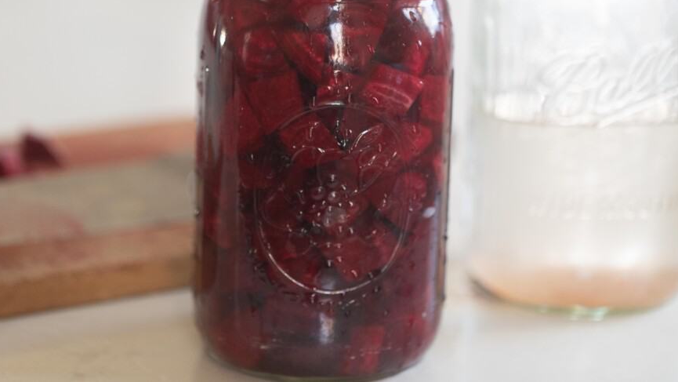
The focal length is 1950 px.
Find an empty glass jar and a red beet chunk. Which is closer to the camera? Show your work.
Empty glass jar: pixel (588, 85), depth ≈ 78.6 cm
Red beet chunk: pixel (360, 252), depth ≈ 71.4 cm
Comparison: 71.4 < 78.6
Closer to the camera: red beet chunk
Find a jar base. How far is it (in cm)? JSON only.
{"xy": [586, 296], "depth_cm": 79.7}
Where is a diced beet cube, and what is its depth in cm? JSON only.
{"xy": [355, 34], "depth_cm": 69.7}
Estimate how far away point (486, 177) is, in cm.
80.6
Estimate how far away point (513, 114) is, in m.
0.795
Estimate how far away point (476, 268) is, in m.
0.824
